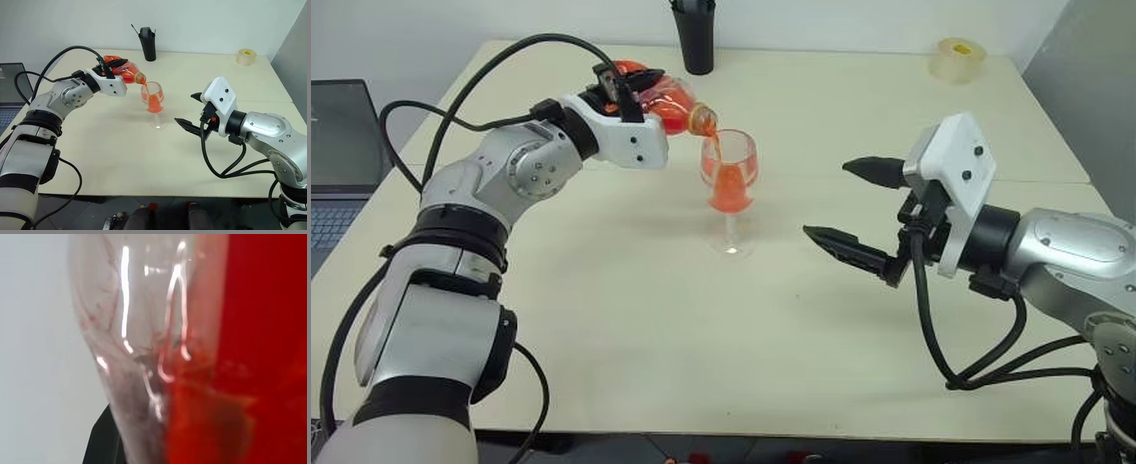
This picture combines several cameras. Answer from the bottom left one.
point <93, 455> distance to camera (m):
0.067
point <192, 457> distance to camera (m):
0.064
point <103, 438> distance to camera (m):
0.070
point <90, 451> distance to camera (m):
0.067
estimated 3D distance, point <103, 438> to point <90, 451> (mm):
4
